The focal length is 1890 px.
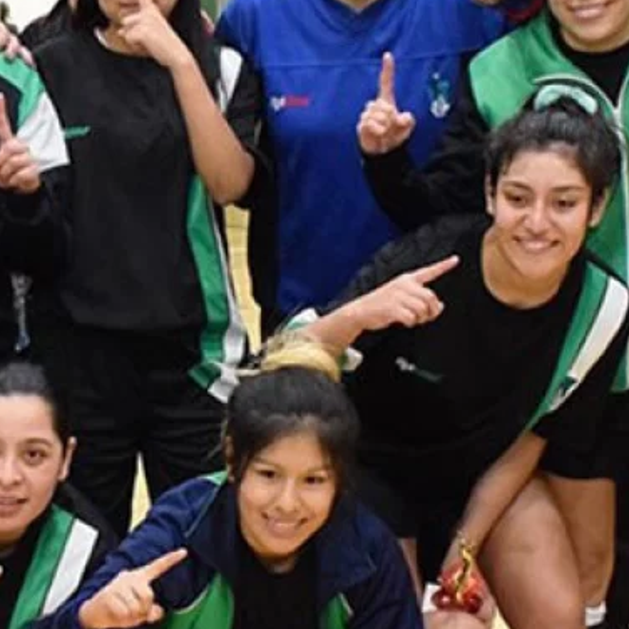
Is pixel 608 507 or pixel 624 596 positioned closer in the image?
pixel 608 507

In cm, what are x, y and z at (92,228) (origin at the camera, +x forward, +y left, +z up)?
(349, 41, 16)

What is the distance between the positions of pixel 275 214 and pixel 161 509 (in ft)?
2.53

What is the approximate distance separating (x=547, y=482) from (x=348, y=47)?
906mm

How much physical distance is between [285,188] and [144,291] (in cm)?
37

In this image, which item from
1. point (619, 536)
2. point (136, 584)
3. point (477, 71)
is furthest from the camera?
point (619, 536)

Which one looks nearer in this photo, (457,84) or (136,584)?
(136,584)

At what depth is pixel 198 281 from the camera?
11.7ft

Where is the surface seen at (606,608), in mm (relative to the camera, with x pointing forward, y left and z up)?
(4013, -621, -625)

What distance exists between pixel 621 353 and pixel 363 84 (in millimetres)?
710

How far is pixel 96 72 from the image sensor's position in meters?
3.52

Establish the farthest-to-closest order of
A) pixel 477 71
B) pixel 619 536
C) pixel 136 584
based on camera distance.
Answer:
pixel 619 536
pixel 477 71
pixel 136 584

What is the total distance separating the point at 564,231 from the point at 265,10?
871 millimetres

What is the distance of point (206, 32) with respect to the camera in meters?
3.61

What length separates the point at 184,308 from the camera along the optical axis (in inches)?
139

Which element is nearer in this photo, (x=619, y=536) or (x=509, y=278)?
(x=509, y=278)

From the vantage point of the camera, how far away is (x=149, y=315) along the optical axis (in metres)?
3.49

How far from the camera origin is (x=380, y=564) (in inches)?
123

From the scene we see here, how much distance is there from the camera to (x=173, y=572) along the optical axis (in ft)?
10.1

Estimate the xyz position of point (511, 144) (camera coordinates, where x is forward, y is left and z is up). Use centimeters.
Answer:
(320, -33, 29)

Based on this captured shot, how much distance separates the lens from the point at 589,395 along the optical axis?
3366 mm

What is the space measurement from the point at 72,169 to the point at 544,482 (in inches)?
40.9

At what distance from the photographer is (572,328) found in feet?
10.8
